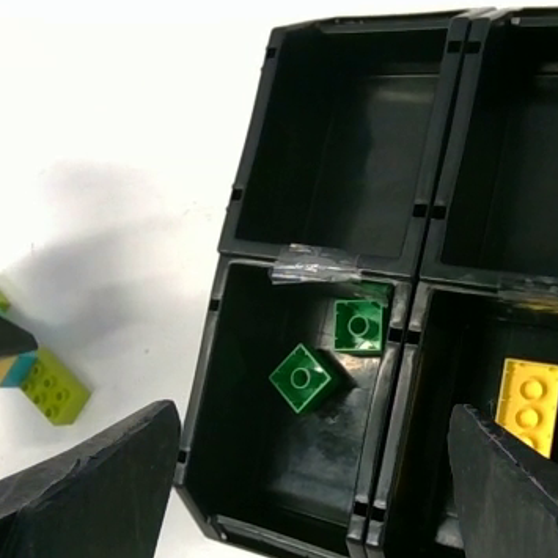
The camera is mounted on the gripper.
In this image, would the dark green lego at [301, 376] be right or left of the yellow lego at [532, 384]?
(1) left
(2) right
(1) left
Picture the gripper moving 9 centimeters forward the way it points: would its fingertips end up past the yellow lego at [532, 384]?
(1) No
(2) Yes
(1) No
